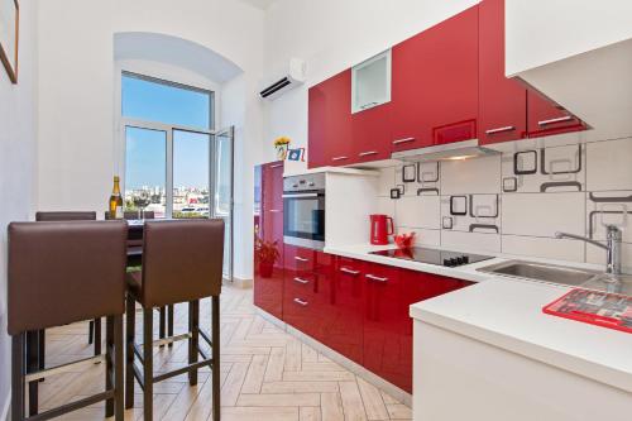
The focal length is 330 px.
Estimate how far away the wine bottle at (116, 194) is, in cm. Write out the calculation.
Opposite edges: (116, 175), (114, 219)
Actual size: about 33.0 cm
Size in the image = sqrt((116 - 114)^2 + (219 - 175)^2) = 44 px
Distance from the camera = focal length * actual size / size in the image = 330 * 33.0 / 44 = 247.5 cm
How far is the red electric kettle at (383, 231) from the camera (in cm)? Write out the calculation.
Opposite edges: (381, 214), (381, 245)
Actual size: about 24.3 cm
Size in the image = 245 - 214 = 31 px
Distance from the camera = focal length * actual size / size in the image = 330 * 24.3 / 31 = 258.7 cm
